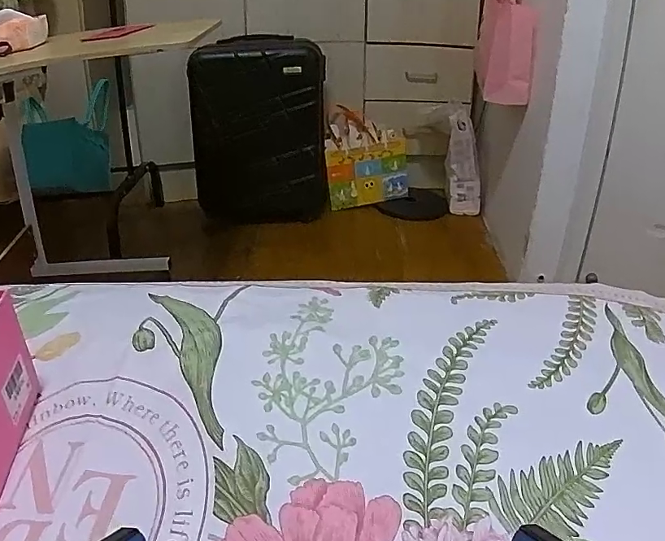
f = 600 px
As far as I can tell, the bedspread at [499, 363] is 0.5 m from the camera.
Of point [323, 8] and point [444, 174], the camera is farther from point [444, 174].
Relative to the camera, point [128, 374] sits at a depth of 0.5 m.
The Euclidean distance from point [375, 119] to the bedspread at [499, 363] measures 1.5 m.
Looking at point [540, 98] and point [375, 119], what sits nearer the lens is point [540, 98].
As the crow flies, point [545, 175] to point [444, 174] is 0.7 m.
Of the pair point [545, 175] and point [478, 412], the one farther out is point [545, 175].
The vector from point [128, 374] to point [478, 412] has a length of 0.3 m.
